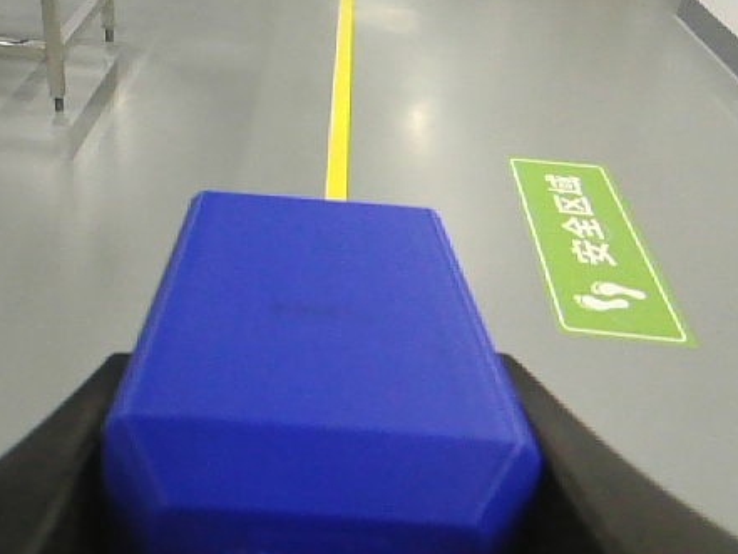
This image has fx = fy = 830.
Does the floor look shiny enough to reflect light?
Yes, the floor has a glossy surface with bright reflections on it.

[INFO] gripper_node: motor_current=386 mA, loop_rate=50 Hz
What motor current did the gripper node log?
The gripper node logged a motor current of 386 mA.

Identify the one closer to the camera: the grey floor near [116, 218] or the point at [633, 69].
The grey floor near [116, 218]

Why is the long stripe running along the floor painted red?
The long stripe on the floor is actually yellow, not red.

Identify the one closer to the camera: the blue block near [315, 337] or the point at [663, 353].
The blue block near [315, 337]

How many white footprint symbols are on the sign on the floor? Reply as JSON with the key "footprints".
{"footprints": 2}

